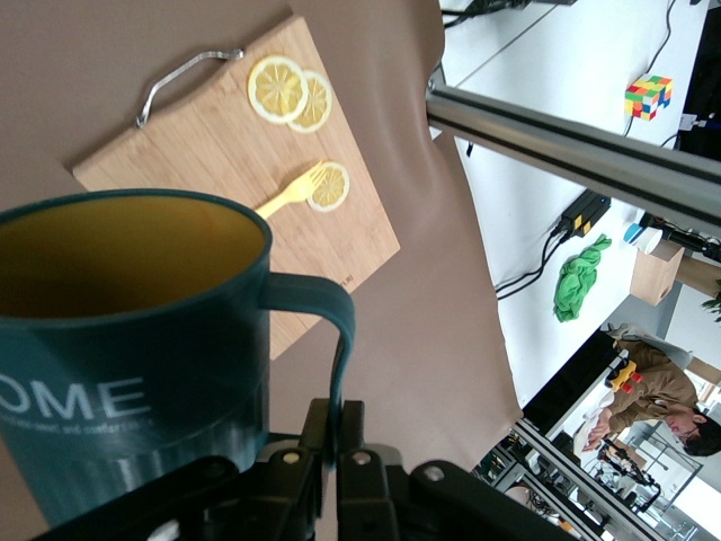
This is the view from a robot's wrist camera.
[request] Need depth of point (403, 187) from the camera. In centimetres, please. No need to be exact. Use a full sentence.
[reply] The z-distance from the camera to point (403, 187) is 58 centimetres.
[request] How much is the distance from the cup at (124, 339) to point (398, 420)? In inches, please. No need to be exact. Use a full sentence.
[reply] The vector from the cup at (124, 339) to point (398, 420) has a length of 35 inches.
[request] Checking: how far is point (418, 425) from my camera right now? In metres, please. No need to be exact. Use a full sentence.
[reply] Point (418, 425) appears at a camera distance of 1.00 metres.
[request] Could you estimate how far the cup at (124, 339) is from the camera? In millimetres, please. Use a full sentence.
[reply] From the lens, the cup at (124, 339) is about 92 millimetres away.
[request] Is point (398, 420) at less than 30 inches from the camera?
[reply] nope
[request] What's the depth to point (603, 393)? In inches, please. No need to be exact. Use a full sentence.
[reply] The camera sees point (603, 393) at a depth of 83 inches.
